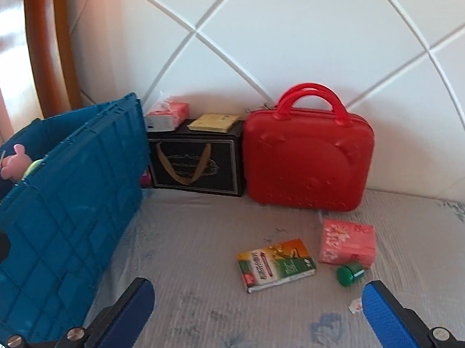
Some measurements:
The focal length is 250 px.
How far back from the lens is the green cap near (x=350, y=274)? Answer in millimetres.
442 mm
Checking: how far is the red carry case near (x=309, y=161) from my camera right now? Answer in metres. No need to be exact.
0.52 m
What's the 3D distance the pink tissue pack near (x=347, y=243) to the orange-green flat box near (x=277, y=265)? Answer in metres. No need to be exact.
0.15 m
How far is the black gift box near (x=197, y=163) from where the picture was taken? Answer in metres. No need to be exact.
0.63 m
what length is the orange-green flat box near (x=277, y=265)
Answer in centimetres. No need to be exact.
14 cm
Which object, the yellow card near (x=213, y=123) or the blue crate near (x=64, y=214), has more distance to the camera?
the yellow card
